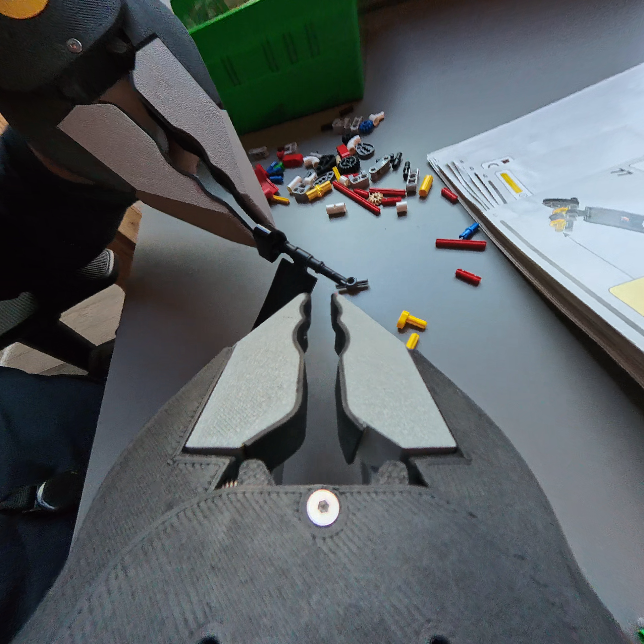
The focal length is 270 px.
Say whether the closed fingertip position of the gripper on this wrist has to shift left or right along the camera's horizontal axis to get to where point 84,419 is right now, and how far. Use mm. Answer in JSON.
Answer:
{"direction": "left", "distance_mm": 238}

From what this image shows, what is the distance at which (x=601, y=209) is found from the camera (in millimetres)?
154

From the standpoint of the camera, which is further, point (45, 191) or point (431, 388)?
point (45, 191)

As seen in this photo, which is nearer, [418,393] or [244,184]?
[418,393]

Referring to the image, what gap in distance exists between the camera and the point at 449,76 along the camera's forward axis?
0.279 metres

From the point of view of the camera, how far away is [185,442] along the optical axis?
0.065m

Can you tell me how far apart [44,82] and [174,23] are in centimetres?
6.4

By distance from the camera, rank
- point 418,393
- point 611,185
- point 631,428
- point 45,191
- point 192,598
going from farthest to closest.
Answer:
1. point 45,191
2. point 611,185
3. point 631,428
4. point 418,393
5. point 192,598

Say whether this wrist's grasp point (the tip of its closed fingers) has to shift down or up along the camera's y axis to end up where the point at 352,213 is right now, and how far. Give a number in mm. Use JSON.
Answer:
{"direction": "up", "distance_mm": 80}

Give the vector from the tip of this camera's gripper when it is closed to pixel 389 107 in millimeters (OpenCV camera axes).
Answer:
(72, -213, 133)

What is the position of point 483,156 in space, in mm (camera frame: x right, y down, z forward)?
(126, -129, 210)

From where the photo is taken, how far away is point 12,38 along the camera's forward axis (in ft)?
0.378

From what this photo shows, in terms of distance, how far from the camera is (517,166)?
196 millimetres

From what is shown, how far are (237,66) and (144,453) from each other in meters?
0.378

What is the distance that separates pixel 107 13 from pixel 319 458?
0.777 feet

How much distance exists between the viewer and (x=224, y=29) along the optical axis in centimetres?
25.9

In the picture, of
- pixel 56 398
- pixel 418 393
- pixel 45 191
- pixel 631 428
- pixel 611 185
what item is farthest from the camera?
pixel 56 398

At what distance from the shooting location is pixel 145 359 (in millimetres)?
226

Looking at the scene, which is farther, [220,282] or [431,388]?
[220,282]

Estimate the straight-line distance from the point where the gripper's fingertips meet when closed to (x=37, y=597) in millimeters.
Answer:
280

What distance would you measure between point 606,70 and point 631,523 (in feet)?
1.058

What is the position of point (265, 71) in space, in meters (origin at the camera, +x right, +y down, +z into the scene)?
(-0.060, -0.267, 0.288)

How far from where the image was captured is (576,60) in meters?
0.234

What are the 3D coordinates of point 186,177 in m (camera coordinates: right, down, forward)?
(-0.066, -0.071, 0.132)

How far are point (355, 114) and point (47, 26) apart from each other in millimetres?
260

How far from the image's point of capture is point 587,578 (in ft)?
0.342

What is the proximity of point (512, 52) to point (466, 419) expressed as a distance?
0.380 metres
